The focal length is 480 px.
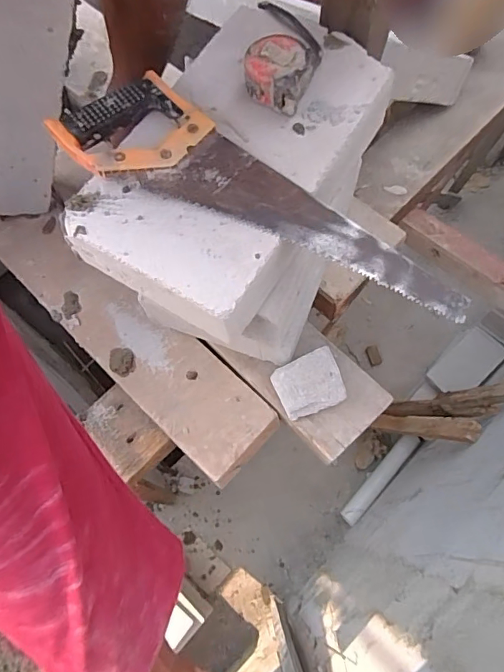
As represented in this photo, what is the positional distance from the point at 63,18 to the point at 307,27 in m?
0.262

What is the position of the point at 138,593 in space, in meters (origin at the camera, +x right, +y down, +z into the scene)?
(-0.068, 0.155, 0.288)

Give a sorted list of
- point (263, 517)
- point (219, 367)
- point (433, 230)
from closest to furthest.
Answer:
point (219, 367)
point (433, 230)
point (263, 517)

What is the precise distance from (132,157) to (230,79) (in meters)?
0.142

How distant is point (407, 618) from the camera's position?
2.982ft

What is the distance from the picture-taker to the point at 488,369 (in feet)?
7.514

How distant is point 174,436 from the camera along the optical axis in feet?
1.977

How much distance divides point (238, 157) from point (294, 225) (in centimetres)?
9.1

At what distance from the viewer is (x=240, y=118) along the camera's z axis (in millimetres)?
485

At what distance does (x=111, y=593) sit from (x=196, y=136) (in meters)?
0.389

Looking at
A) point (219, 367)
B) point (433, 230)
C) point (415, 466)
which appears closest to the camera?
point (219, 367)

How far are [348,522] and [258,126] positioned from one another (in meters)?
2.119

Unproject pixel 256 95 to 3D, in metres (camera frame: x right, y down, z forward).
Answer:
(0.004, -0.239, 0.475)

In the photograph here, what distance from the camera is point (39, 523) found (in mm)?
229

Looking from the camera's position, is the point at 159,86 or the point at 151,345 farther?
the point at 151,345

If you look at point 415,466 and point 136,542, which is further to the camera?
point 415,466

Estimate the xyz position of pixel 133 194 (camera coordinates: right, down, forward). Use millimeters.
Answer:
(-113, -135, 456)

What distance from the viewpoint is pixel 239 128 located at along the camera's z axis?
1.577 feet

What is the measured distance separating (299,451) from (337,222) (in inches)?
88.93

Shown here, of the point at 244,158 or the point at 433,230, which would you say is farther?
the point at 433,230

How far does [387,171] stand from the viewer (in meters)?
0.807

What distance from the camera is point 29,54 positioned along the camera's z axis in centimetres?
40.7

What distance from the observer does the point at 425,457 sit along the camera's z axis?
84.59 inches
